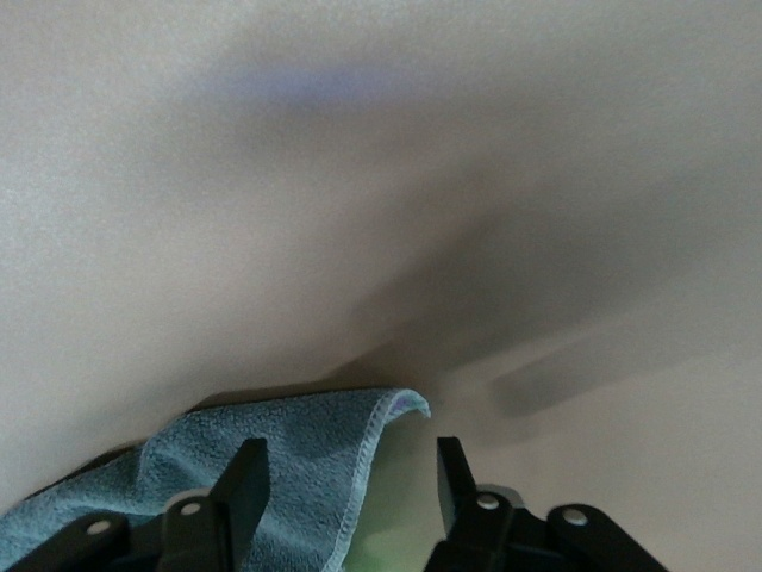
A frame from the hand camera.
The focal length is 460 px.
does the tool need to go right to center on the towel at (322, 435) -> No
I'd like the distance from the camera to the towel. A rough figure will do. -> Close to 164mm.
